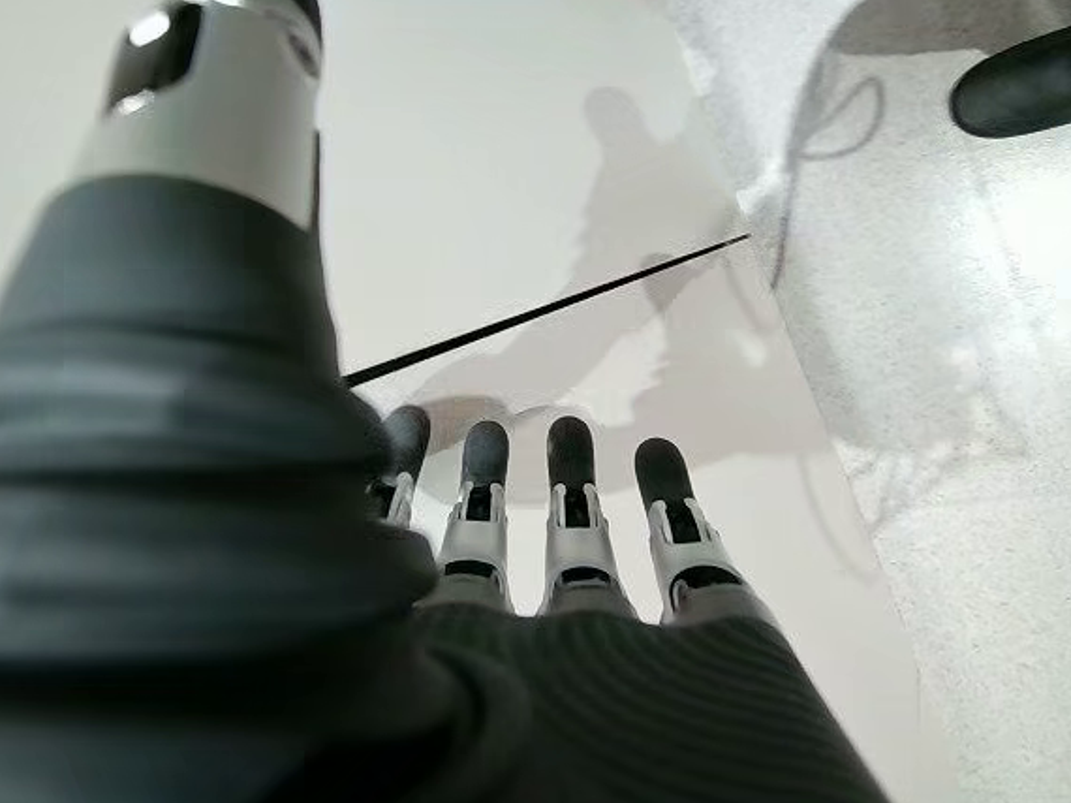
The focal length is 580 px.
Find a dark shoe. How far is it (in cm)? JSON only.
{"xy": [1053, 74], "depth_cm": 45.3}
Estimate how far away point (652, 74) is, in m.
0.409
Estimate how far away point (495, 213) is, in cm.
21.6
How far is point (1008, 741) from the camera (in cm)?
56.7
